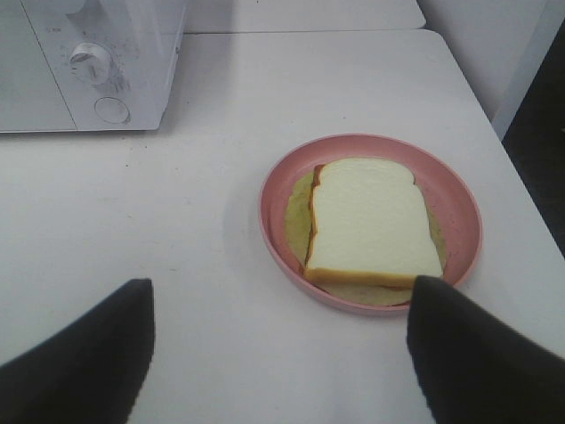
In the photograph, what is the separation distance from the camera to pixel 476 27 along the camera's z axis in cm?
61.2

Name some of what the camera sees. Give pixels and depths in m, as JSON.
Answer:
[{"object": "pink plate", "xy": [456, 189], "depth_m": 0.445}, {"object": "sandwich", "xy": [376, 225], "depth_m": 0.383}]

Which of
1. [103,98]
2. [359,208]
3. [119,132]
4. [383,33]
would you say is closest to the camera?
[359,208]

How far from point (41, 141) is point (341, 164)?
0.36 meters

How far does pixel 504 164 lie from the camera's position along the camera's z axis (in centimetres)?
50.3

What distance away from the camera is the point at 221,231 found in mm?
440

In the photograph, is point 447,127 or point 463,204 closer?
point 463,204

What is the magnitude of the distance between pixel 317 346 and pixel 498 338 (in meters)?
0.29

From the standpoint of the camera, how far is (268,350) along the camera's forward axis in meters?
0.36

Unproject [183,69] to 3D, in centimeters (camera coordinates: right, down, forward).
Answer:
(-14.0, -20.2, 62.2)

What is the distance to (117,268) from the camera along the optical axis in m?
0.41

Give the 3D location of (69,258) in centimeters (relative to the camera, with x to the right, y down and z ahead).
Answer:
(-19.9, 4.4, 42.2)

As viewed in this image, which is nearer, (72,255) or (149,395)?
(149,395)

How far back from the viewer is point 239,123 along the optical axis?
547 mm

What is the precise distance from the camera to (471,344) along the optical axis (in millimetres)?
89

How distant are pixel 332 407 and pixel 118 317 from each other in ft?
0.92

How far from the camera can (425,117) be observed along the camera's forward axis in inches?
21.87

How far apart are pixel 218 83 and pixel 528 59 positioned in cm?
38.5
